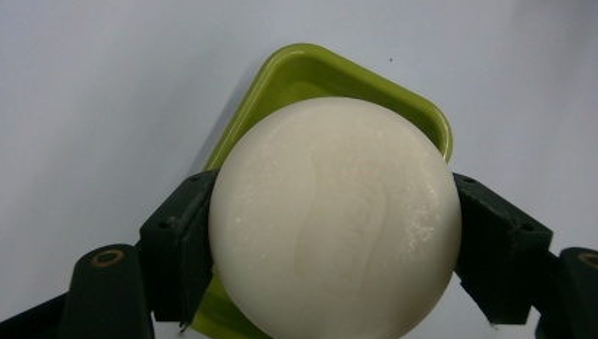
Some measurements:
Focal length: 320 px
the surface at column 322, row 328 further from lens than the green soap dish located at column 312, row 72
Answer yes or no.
no
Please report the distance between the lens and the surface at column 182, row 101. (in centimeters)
17.2 cm
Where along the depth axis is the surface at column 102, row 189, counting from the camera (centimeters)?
16.0 cm
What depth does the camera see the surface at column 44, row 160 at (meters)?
0.160 m
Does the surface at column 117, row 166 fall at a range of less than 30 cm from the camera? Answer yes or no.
yes
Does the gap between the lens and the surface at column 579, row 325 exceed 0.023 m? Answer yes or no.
yes
